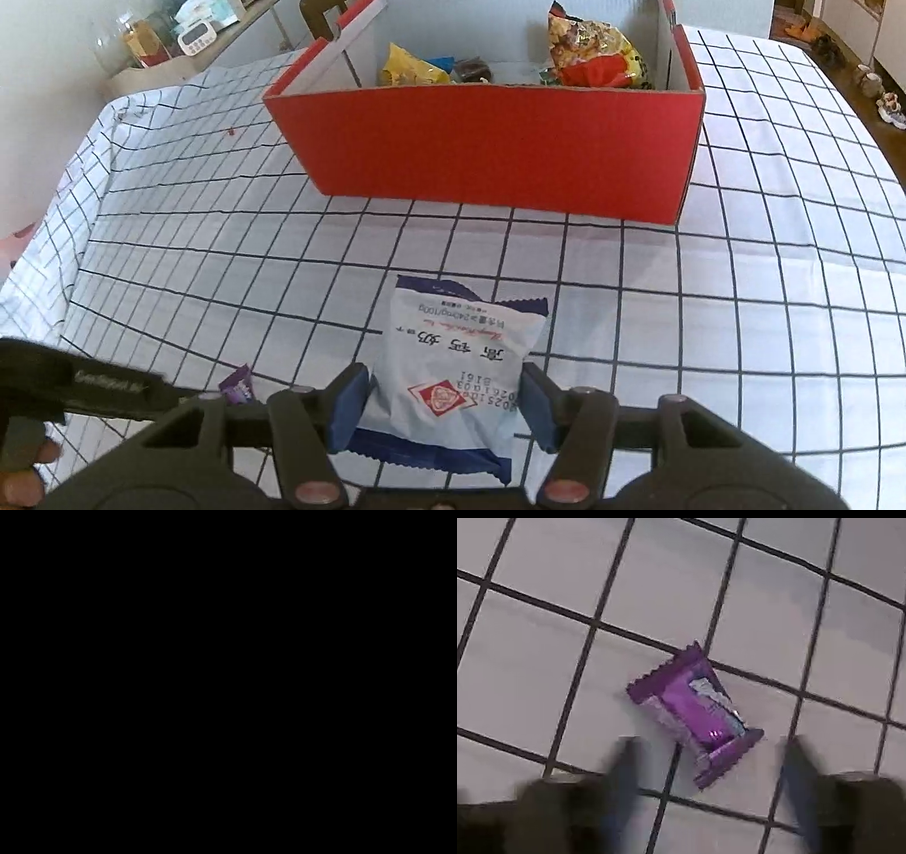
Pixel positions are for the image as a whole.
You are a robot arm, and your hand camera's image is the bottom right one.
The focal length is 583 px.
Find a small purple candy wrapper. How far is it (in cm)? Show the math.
Position in the image: (695, 711)
Edges: (659, 666), (734, 766)
Span in pixels = sqrt((734 - 659)^2 + (766 - 666)^2) = 125 px
Actual span ≈ 4.1 cm
Distance from the camera = focal length * actual span / span in pixels = 583 * 4.1 / 125 = 19.1 cm
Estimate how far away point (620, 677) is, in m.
0.186
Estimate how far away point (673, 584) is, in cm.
20.0
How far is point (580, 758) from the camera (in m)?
0.176
